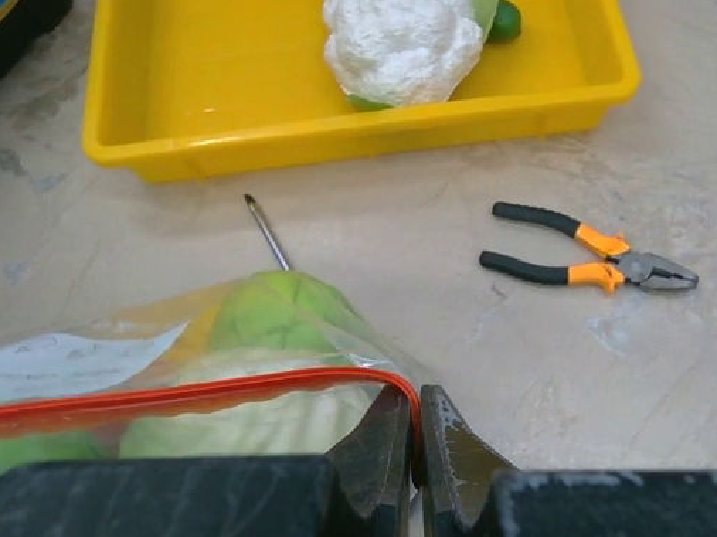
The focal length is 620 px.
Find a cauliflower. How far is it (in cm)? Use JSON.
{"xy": [404, 41], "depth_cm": 40.5}
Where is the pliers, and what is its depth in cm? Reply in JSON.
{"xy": [629, 267], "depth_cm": 40.9}
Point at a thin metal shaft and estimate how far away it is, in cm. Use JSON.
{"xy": [254, 207], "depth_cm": 44.2}
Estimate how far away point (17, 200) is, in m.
0.455
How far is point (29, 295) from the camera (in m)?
0.427
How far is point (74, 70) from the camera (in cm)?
49.9
